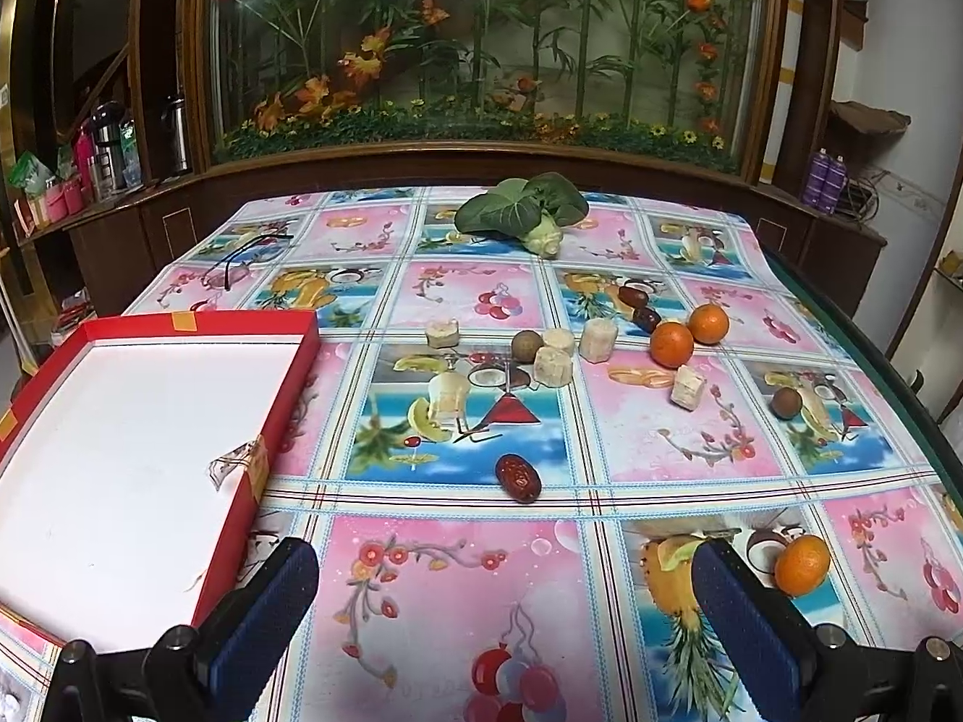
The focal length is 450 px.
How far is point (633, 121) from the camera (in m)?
1.131
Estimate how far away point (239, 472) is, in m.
0.185
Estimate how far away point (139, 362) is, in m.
0.270
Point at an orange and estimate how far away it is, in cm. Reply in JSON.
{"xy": [802, 566], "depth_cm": 17.0}
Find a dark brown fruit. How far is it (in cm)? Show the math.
Location: (516, 475)
Opposite edges: (502, 456), (535, 500)
Size in the image = √((535 − 502)² + (500 − 456)²) = 55 px
Actual size ≈ 2.8 cm
Distance from the camera = focal length × actual size ÷ size in the image = 450 × 2.8 ÷ 55 = 22.9 cm
